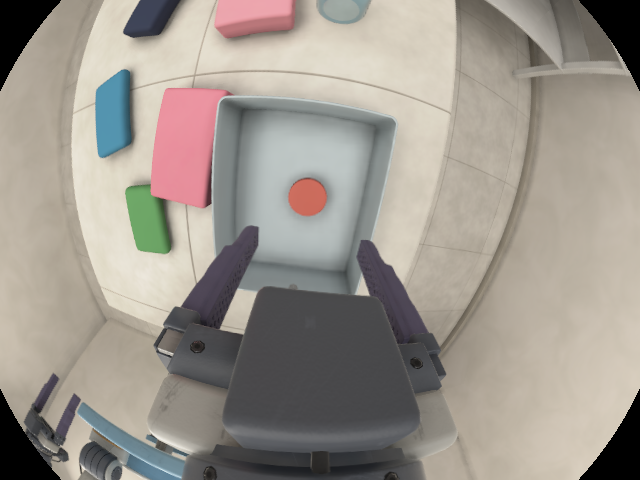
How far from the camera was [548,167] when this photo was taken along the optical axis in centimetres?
82.9

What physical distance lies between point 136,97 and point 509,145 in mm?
1959

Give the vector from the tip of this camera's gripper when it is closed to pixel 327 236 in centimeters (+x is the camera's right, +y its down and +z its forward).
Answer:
(2.3, -0.9, 23.8)

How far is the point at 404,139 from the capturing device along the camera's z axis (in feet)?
1.096

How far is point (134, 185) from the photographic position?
34.3cm

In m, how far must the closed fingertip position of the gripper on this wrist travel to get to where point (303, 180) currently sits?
0.202

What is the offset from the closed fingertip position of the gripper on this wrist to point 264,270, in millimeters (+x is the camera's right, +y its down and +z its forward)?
(-99, 57, 230)

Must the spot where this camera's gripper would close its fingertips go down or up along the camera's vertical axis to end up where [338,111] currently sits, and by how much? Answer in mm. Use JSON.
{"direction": "up", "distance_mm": 183}

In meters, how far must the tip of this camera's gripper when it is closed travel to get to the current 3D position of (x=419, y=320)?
0.104

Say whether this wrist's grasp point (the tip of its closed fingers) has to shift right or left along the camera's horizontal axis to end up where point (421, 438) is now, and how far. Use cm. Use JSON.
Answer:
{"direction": "right", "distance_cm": 3.3}

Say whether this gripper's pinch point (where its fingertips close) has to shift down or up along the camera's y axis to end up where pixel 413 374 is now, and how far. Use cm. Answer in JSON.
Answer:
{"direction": "down", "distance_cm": 3.9}

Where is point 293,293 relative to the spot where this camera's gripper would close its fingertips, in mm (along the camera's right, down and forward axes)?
(2, 11, -121)

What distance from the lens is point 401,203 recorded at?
15.19 inches

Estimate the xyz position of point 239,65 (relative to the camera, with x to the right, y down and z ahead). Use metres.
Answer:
(-0.142, -0.307, 0.266)

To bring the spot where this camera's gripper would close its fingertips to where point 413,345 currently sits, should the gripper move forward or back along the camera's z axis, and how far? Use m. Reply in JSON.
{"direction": "back", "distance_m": 0.106}

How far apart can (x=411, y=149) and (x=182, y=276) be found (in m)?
0.578

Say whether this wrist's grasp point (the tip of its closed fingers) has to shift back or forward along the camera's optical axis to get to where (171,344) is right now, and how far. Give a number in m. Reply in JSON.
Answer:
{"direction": "back", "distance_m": 0.114}

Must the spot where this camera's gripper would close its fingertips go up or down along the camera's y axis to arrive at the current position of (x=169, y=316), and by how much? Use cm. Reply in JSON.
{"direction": "down", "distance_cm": 2.7}

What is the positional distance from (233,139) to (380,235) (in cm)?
32.4

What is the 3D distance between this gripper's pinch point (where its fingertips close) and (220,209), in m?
0.205
